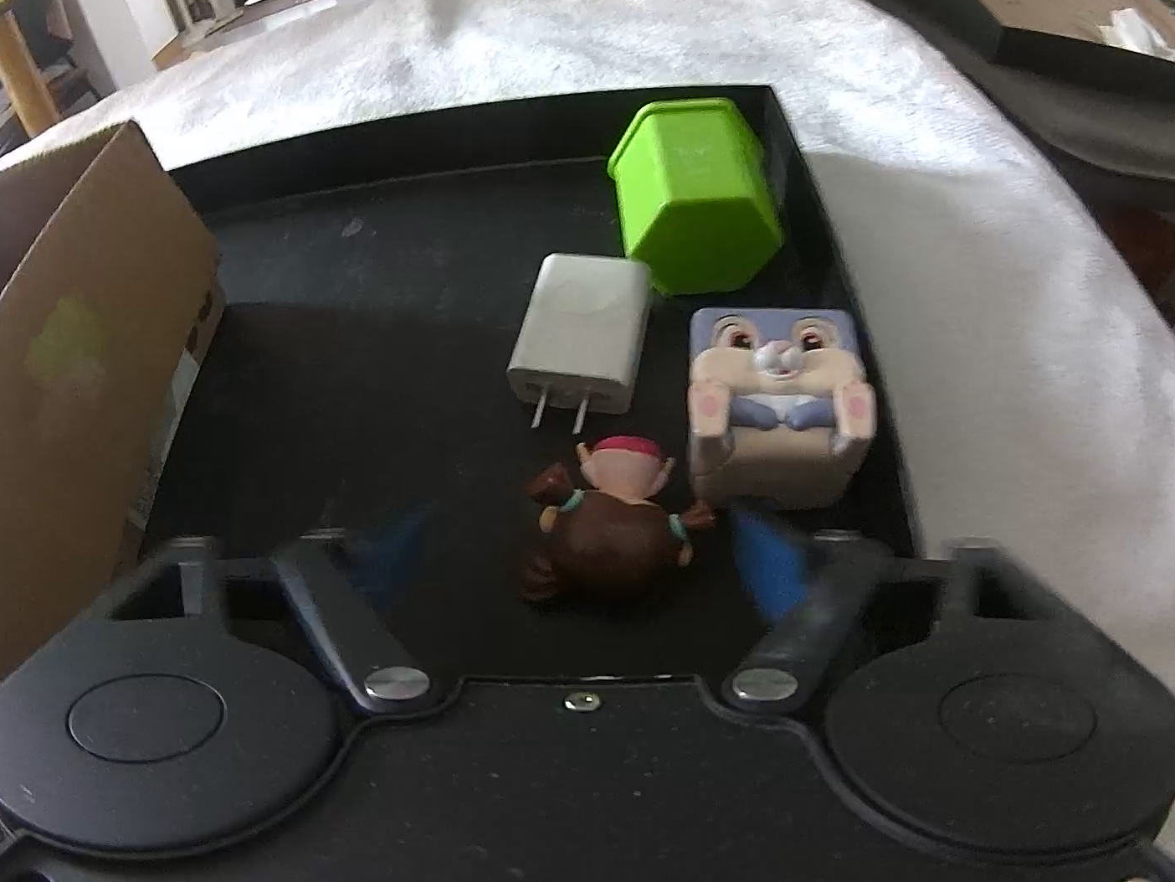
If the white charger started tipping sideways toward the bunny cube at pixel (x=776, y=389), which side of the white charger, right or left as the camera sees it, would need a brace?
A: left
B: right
B
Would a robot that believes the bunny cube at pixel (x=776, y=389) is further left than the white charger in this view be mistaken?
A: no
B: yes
B
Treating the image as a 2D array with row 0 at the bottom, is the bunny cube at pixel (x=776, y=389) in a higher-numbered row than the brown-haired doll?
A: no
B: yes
B
